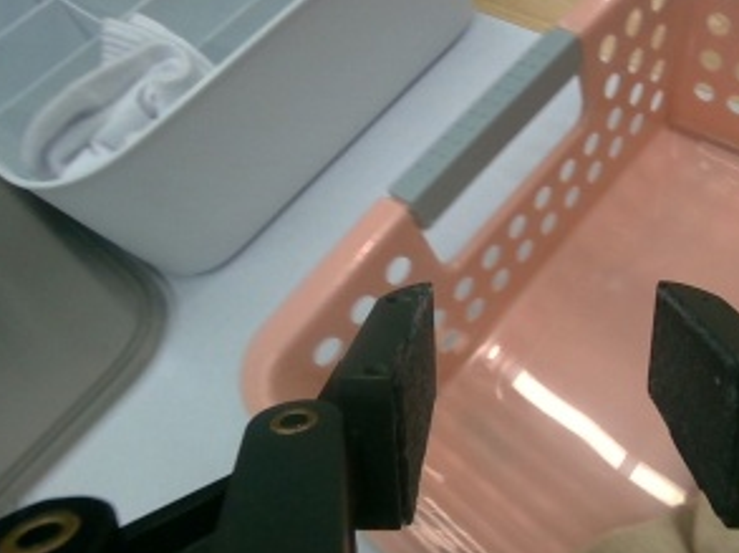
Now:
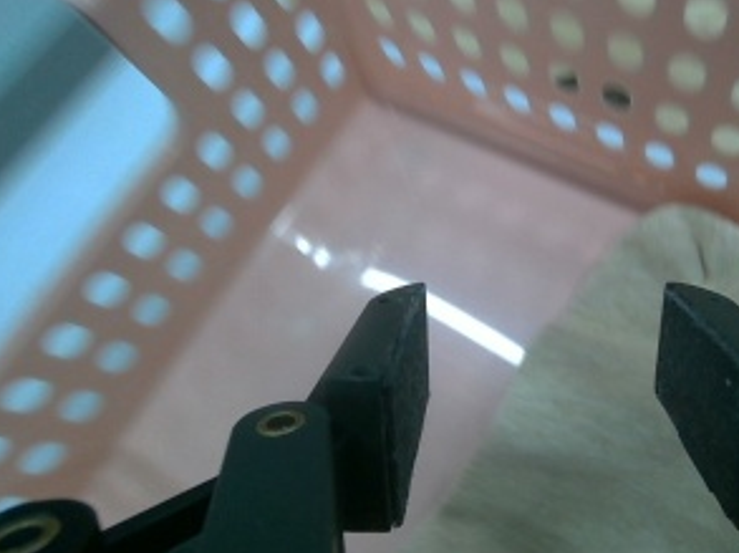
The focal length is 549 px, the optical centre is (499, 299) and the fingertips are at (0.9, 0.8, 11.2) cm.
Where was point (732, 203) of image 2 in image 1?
out of view
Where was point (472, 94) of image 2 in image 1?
out of view
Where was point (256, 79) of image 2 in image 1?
[624, 99]
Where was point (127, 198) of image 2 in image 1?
[547, 167]
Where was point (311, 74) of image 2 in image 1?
[647, 102]
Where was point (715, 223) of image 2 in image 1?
out of view
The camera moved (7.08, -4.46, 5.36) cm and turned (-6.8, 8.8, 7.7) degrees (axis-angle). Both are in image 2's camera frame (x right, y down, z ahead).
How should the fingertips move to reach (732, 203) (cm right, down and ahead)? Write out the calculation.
In image 1: out of view, so can't triangulate
Estimated depth ≈ 15.3 cm
Right of the camera = (x - centre x) * depth / focal length = (732 - 499) * 15.3 / 549 = 6.5 cm
Down from the camera = (y - centre y) * depth / focal length = (203 - 299) * 15.3 / 549 = -2.7 cm
From the fingertips = (right, down, depth) - fingertips = (6.5, -2.7, 15.3) - (0.9, 0.8, 11.2) = (5.6, -3.5, 4.1) cm
Would the fingertips close on that exact spot? no
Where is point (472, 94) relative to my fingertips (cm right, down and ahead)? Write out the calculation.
In image 1: out of view, so can't triangulate
Estimated depth ≈ 17.0 cm
Right of the camera = (x - centre x) * depth / focal length = (472 - 499) * 17.0 / 549 = -0.8 cm
Down from the camera = (y - centre y) * depth / focal length = (94 - 299) * 17.0 / 549 = -6.3 cm
From the fingertips = (right, down, depth) - fingertips = (-0.8, -6.3, 17.0) - (0.9, 0.8, 11.2) = (-1.7, -7.1, 5.8) cm
Would the fingertips close on that exact spot? no
